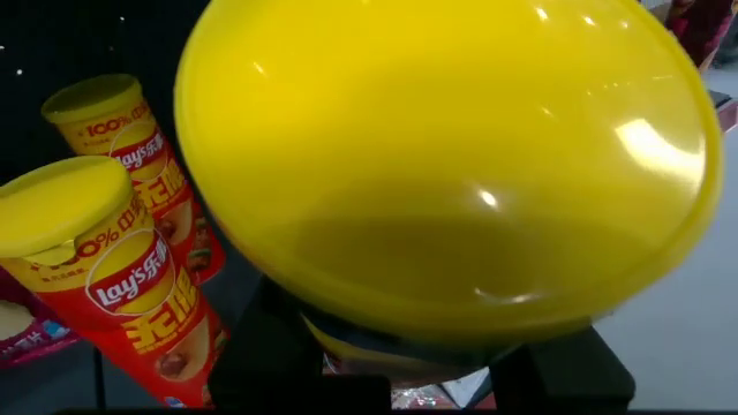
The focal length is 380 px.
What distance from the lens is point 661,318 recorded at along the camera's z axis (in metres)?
1.27

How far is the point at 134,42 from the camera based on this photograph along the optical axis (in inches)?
15.21

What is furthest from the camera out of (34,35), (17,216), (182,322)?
(34,35)

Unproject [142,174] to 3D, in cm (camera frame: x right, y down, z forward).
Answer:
(-18.8, -3.4, 31.2)

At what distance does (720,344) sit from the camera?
3.953 ft

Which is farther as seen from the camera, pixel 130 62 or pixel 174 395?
pixel 130 62

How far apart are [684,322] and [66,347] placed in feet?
5.38

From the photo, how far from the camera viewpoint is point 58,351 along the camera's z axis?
0.37 metres

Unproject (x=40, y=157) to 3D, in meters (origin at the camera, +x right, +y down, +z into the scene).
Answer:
(-0.343, -0.061, 0.392)

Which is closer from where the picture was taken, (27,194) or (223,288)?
(27,194)

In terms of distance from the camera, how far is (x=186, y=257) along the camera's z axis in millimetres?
370

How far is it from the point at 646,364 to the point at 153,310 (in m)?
1.42

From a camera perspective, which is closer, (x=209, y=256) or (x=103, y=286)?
(x=103, y=286)

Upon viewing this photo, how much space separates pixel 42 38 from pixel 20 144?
109 mm

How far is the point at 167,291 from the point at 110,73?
0.30 meters

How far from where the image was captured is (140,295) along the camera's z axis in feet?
0.64

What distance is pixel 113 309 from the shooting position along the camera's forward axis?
189 mm

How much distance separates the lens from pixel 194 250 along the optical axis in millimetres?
374

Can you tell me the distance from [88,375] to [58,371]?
0.03m

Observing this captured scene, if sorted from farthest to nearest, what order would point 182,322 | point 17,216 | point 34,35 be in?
point 34,35
point 182,322
point 17,216

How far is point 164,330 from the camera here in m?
0.22

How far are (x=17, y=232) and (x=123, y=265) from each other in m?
0.04

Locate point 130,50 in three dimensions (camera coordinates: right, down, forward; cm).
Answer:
(-24.7, -17.2, 38.8)
